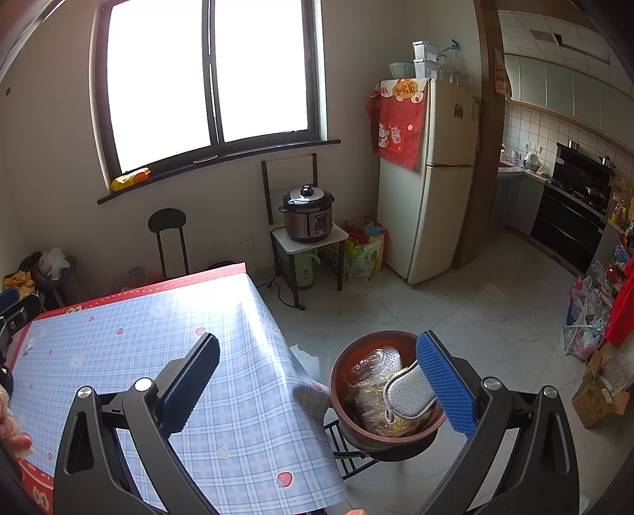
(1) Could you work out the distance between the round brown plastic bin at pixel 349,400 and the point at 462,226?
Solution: I'd say 162.9 centimetres.
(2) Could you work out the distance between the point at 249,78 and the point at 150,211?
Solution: I'd say 101.3 centimetres.
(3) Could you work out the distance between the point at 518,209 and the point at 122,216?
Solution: I'd say 372.3 centimetres.
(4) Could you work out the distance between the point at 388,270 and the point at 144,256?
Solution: I'd say 173.3 centimetres.
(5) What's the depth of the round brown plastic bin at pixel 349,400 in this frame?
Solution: About 45.4 centimetres from the camera.
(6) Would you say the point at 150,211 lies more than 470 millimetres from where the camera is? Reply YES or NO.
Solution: YES
